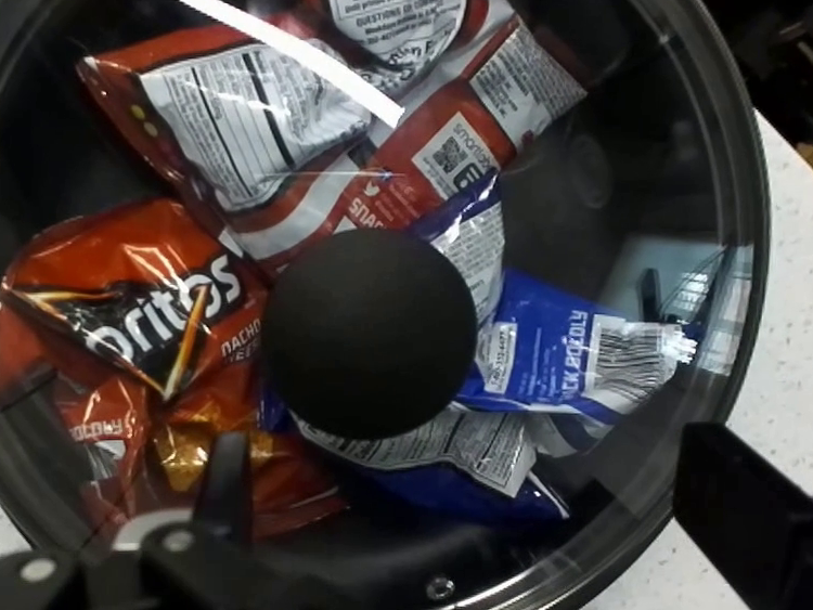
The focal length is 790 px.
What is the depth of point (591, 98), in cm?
30.2
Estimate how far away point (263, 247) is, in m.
0.27
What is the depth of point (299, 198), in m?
0.26
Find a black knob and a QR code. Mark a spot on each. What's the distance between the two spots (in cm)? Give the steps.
Black knob: pixel (369, 338), depth ≈ 20.8 cm
QR code: pixel (451, 154), depth ≈ 28.2 cm
Offset across the image ≈ 7.7 cm
Depth offset = 28.2 - 20.8 = 7.4 cm
Total distance = √(offset across the image² + depth offset²) = √(7.7² + 7.4²) = 10.7 cm
